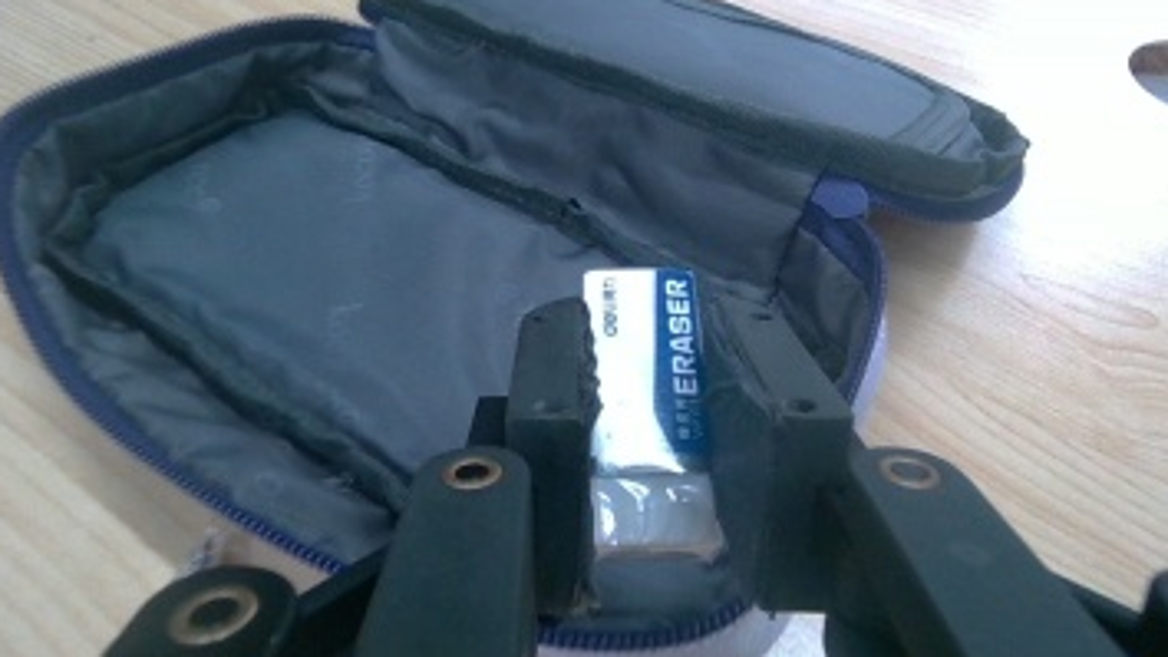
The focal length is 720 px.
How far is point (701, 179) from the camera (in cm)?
19.1
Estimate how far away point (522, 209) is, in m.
0.212
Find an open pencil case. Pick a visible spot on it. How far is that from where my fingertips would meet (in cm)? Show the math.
Where the fingertips would meet: at (642, 371), depth ≈ 11.2 cm
Open pencil case: at (301, 269), depth ≈ 19.7 cm
Ahead = object depth - fingertip depth = 19.7 - 11.2 = 8.5 cm
Right of the fingertips ≈ -8.7 cm
Down from the fingertips ≈ -2.2 cm
Distance = √(ahead² + right² + down²) = √(8.5² + (-8.7)² + (-2.2)²) = 12.4 cm
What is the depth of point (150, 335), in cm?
17.5
